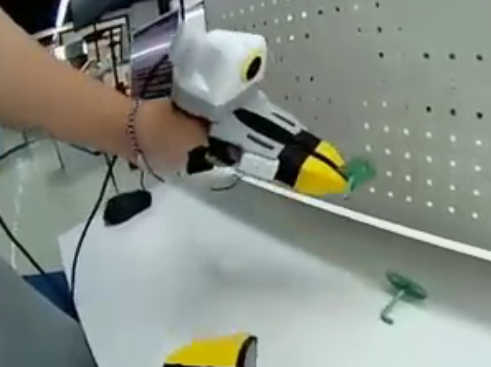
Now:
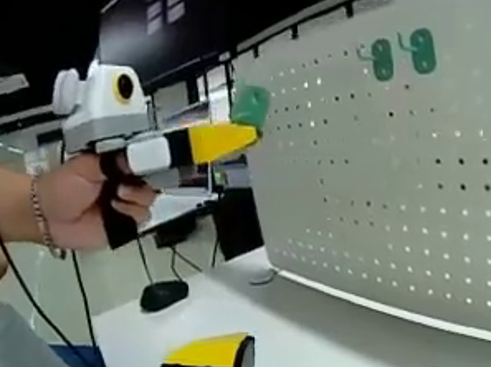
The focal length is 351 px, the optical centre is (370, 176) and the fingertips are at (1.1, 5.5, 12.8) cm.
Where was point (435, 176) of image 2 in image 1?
[403, 87]
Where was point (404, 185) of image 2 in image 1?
[370, 92]
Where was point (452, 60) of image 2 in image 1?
out of view
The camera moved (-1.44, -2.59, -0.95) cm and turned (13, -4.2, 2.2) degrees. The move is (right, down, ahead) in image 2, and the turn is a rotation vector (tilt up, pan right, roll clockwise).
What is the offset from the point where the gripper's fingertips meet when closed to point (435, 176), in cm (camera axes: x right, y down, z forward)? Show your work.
Match in image 1: (403, 87)
Lens distortion: too large to triangulate
Depth by eye ≈ 35.7 cm
Right of the camera = (x − centre x) × depth ÷ focal length = (435 − 370) × 35.7 ÷ 351 = 6.6 cm
Down from the camera = (y − centre y) × depth ÷ focal length = (176 − 176) × 35.7 ÷ 351 = 0.0 cm
From the fingertips = (right, down, depth) − fingertips = (6.6, 0.0, 35.7) − (1.1, 5.5, 12.8) = (5.5, -5.5, 22.9) cm
Would closing now pinch that exact spot? no
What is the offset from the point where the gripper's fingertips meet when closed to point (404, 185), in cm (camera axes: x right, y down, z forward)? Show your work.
Match in image 1: (370, 92)
Lens distortion: too large to triangulate
Depth by eye ≈ 38.5 cm
Right of the camera = (x − centre x) × depth ÷ focal length = (404 − 370) × 38.5 ÷ 351 = 3.7 cm
Down from the camera = (y − centre y) × depth ÷ focal length = (185 − 176) × 38.5 ÷ 351 = 1.0 cm
From the fingertips = (right, down, depth) − fingertips = (3.7, 1.0, 38.5) − (1.1, 5.5, 12.8) = (2.6, -4.5, 25.7) cm
Would closing now pinch that exact spot? no
